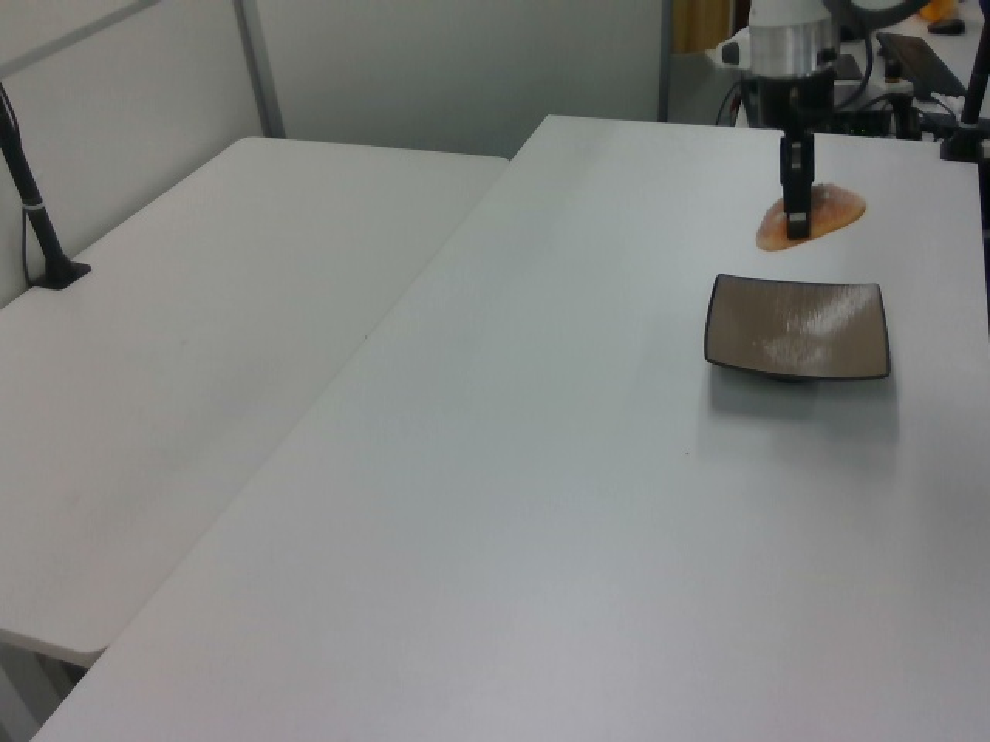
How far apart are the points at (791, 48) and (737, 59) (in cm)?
8.0
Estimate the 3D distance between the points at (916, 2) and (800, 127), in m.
0.185
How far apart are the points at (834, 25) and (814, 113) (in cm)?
8.5
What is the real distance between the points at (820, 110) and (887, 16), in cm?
15.6
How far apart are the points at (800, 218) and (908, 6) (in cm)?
26.3
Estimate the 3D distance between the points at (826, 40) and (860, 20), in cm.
10.3
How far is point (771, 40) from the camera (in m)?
0.930
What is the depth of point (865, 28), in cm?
83.3
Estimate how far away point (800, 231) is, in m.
1.028
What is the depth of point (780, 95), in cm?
95.7
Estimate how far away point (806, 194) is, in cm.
98.1
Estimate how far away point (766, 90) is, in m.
0.967
